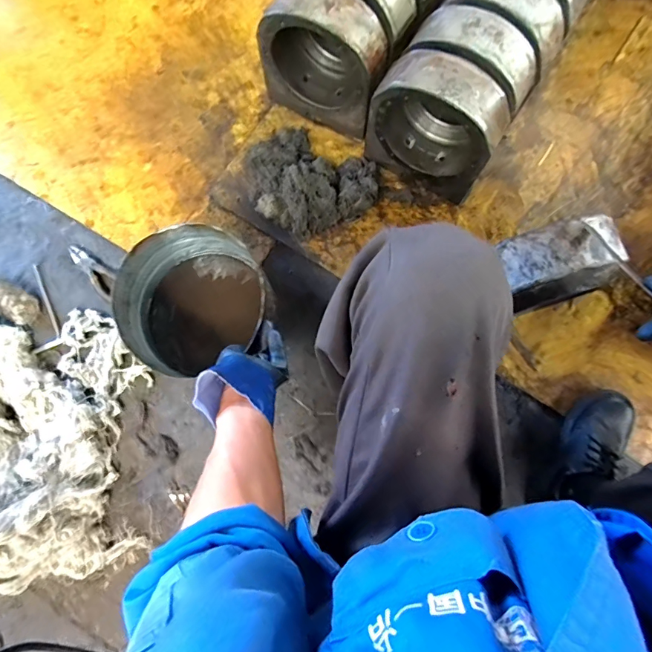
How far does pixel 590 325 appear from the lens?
2.764 ft

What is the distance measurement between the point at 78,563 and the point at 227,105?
96.5 cm

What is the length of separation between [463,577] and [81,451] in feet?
2.517

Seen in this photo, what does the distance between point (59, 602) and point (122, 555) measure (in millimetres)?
152

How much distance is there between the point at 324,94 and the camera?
85.5 cm

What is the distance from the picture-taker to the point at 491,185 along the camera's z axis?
0.892m

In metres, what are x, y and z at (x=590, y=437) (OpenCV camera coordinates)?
(0.466, 0.197, 0.730)

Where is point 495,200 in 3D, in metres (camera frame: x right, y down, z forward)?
(0.362, -0.267, 0.885)

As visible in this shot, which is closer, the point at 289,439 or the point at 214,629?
the point at 214,629

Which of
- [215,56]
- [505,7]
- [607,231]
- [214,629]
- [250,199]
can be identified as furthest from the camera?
[215,56]

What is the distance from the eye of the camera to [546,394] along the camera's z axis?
0.818 metres

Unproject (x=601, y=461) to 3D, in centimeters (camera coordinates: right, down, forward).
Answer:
(46.5, 22.9, 70.1)

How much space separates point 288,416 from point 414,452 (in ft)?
1.655

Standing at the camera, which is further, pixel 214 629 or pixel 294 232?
pixel 294 232

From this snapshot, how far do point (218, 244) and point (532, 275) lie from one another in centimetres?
57.0

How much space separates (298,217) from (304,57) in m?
0.346

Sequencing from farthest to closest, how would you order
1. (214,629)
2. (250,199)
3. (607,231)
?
(250,199) → (607,231) → (214,629)

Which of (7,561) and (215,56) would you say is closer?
(7,561)

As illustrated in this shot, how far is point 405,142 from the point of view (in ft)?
2.773

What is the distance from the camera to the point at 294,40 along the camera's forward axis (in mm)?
778

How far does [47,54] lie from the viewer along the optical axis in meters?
0.953

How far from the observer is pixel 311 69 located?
2.911 feet

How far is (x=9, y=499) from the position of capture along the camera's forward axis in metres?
0.696
